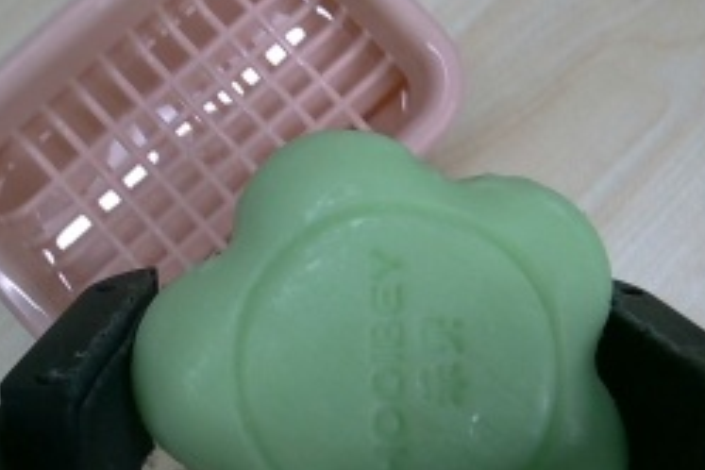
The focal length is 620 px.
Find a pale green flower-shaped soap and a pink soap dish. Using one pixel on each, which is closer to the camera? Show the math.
Pale green flower-shaped soap: at (366, 377), depth ≈ 7.2 cm
Pink soap dish: at (92, 157), depth ≈ 16.6 cm
Compare the depths: 7.2 < 16.6
Closer: pale green flower-shaped soap
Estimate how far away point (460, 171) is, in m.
0.182
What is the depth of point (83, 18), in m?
0.149
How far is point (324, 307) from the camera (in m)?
0.072
